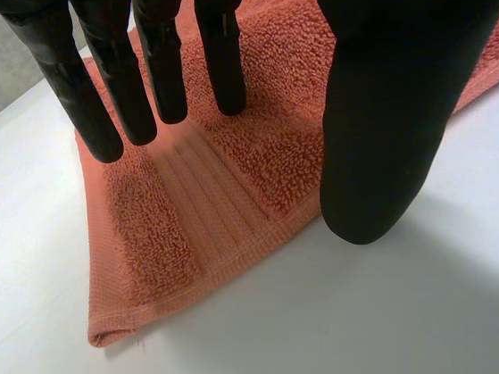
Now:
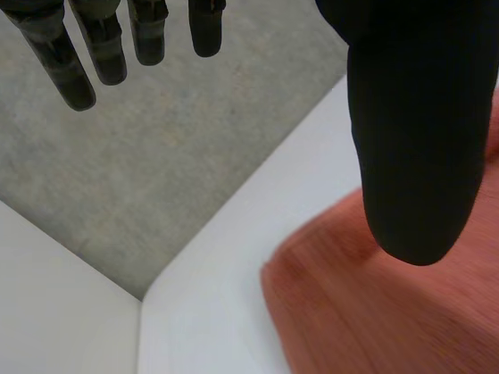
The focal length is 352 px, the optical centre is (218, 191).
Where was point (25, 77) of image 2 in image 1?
out of view
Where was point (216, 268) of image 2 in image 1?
[37, 106]
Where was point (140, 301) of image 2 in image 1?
out of view
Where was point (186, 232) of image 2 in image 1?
[19, 83]
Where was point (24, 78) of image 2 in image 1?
out of view
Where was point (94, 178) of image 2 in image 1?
out of view
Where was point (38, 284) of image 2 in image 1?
out of view
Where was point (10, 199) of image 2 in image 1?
out of view
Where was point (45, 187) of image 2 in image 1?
out of view
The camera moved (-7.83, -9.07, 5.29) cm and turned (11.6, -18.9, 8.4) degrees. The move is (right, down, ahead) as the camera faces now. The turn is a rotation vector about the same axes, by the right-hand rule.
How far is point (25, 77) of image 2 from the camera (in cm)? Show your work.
In image 1: out of view, so can't triangulate
Estimated depth ≈ 52.6 cm
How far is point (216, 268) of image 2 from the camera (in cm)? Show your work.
In image 1: (37, 106)
Lens distortion: small
Corrected for the turn = (37, 106) rotated by (-11.6, 18.9, -8.4) degrees = (165, 200)
Parallax in y = 200 - 268 = -68 px
Pixels from centre = 200 - 191 = 9 px
Depth = (focal length × move down - pixels from centre × move ahead) / parallax = (352 × (-9.07) - 9 × 5.29) / (-68) = (-3192.64 - 47.61) / (-68) = -3240.25 / (-68) = 47.7 cm
